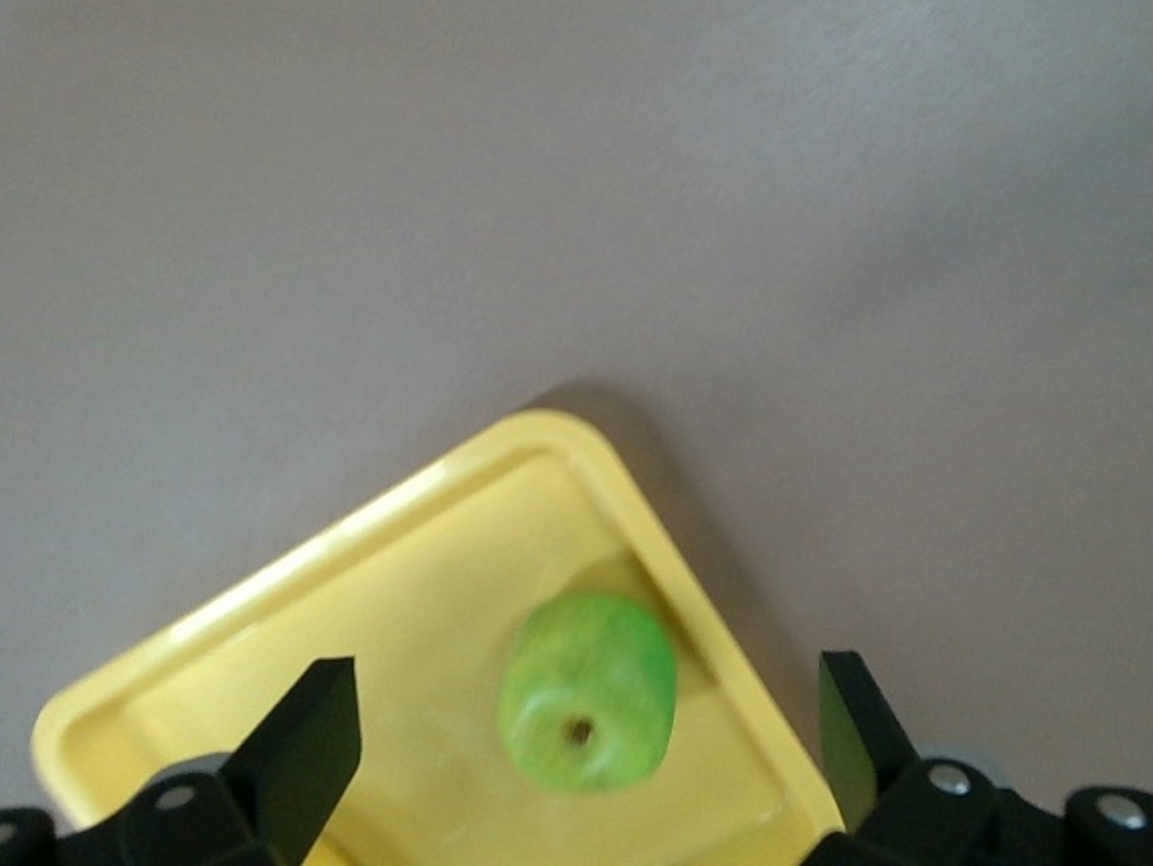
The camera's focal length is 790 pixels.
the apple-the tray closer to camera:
apple
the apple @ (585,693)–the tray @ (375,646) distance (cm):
12.6
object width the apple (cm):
7.3
